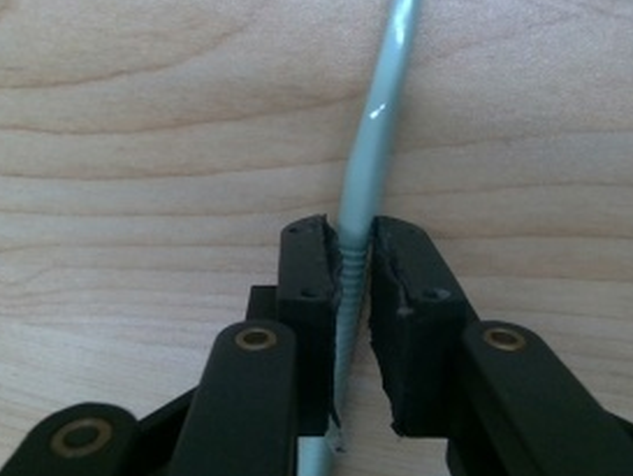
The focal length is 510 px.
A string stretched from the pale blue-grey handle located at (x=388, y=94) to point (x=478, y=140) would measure 2 cm.
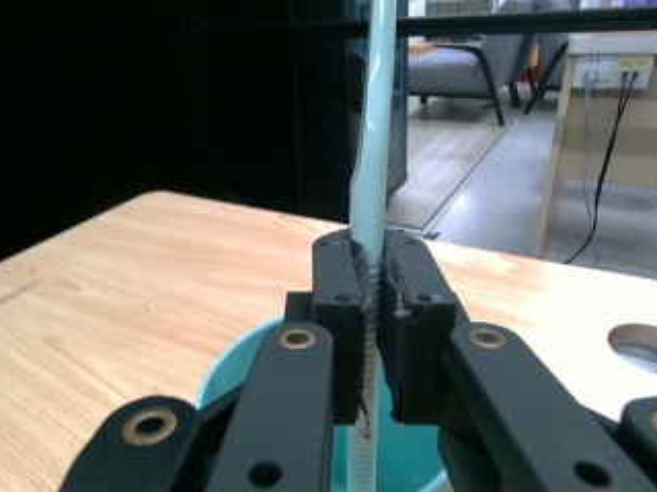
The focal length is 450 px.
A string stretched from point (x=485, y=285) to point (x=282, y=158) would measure 115 cm.
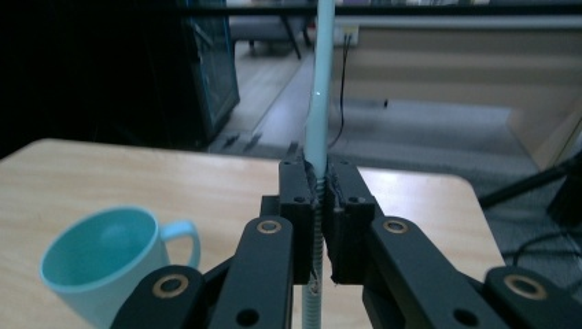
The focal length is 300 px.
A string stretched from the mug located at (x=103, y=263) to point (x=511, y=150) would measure 198 cm.
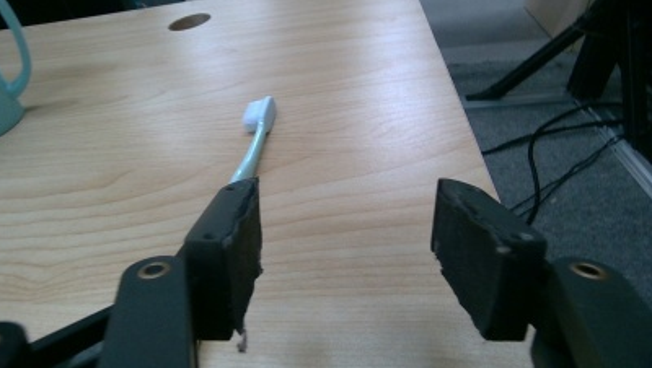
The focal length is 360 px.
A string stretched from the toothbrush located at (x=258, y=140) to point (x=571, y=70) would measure 157 cm.
